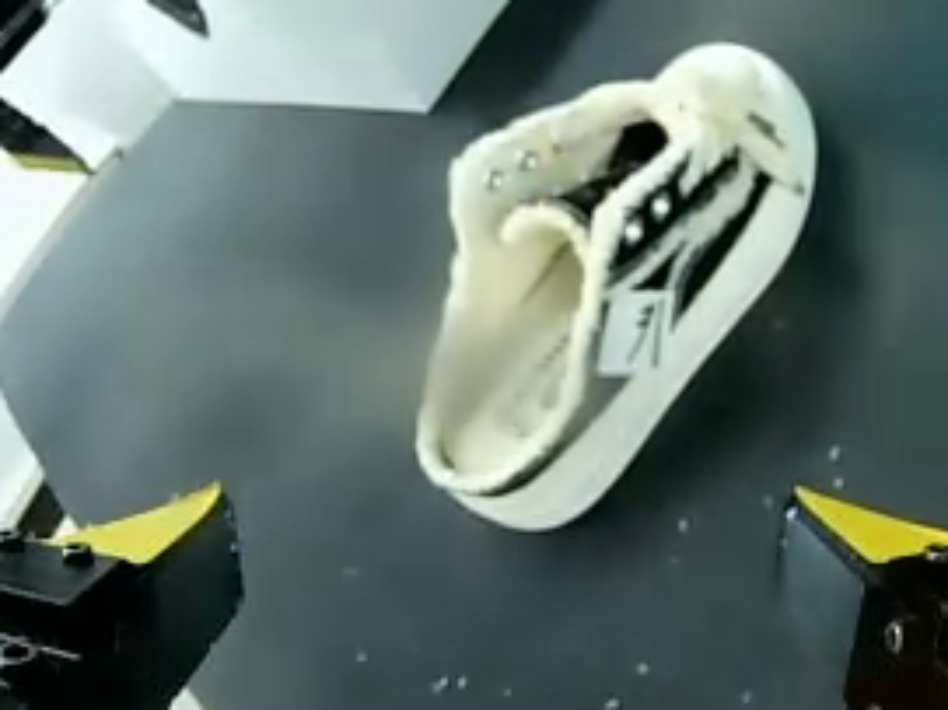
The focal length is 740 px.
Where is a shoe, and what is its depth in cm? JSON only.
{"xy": [624, 218], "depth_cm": 26.7}
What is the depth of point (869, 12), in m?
0.40
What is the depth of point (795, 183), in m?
0.32
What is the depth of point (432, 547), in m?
0.32
